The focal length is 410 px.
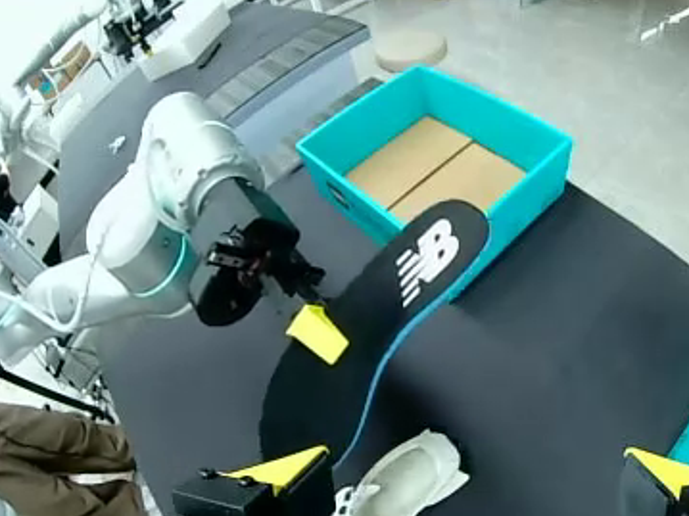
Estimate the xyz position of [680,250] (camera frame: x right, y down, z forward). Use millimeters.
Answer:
(1337, -74, 1224)

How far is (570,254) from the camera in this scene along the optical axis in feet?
1.904

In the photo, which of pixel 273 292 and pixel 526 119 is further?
pixel 526 119

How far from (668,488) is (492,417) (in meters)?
0.493

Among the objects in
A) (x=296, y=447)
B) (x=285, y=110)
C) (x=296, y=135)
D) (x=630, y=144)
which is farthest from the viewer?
(x=630, y=144)

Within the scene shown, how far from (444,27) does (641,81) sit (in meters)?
1.419

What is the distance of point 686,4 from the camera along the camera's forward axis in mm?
2150

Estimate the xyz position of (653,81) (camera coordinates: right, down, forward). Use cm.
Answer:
(172.1, -117.2, 174.4)

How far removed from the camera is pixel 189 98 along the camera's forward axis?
432 millimetres

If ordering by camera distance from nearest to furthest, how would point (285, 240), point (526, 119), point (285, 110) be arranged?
point (285, 240)
point (526, 119)
point (285, 110)

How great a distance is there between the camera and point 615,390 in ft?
1.480

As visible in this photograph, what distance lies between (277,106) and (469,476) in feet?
3.851

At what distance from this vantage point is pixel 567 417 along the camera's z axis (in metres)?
0.460

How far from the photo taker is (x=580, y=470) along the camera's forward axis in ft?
1.364

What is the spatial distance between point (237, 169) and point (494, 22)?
2.864 meters

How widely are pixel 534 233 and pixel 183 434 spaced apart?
0.728 metres

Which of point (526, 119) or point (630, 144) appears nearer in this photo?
point (526, 119)

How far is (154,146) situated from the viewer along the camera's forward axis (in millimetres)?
395

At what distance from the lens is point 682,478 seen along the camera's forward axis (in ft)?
0.184

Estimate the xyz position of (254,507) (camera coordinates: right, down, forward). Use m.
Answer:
(-0.022, 0.048, 0.069)

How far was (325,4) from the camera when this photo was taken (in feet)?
10.819

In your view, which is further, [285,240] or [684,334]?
[684,334]

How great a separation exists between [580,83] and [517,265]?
1922 millimetres
